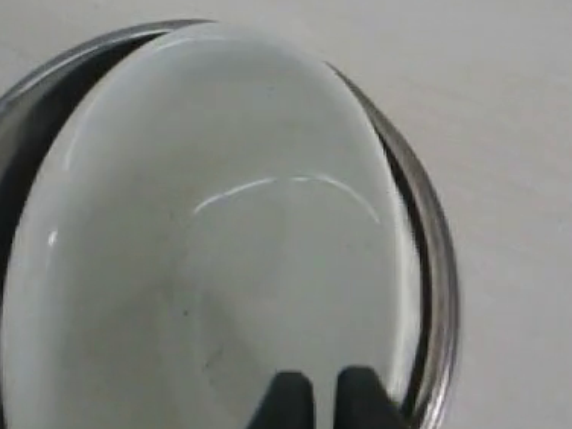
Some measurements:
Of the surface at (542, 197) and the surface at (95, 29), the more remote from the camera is the surface at (95, 29).
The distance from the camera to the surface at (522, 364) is 22 cm.
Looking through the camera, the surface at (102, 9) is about 30 cm away.
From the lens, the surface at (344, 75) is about 26 cm away.
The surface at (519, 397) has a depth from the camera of 22 cm.
